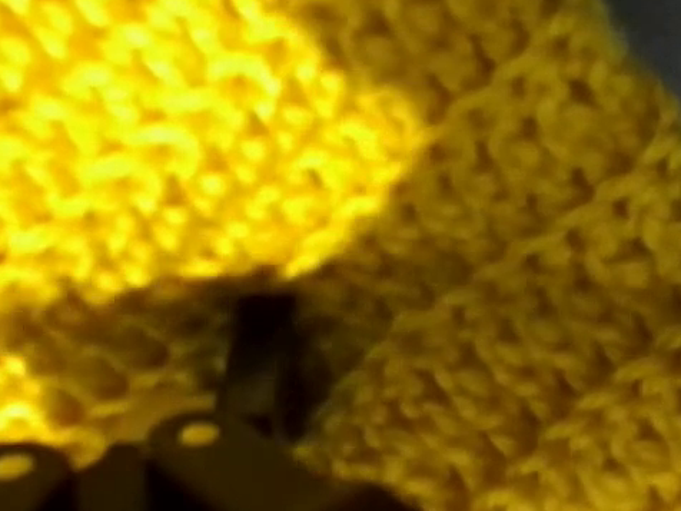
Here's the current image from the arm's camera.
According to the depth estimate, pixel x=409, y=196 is 14.9 cm from the camera.
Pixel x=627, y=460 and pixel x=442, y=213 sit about 4.9 cm from each other.
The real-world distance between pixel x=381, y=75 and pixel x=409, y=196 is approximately 1.8 cm.
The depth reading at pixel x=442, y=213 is 15.1 cm.
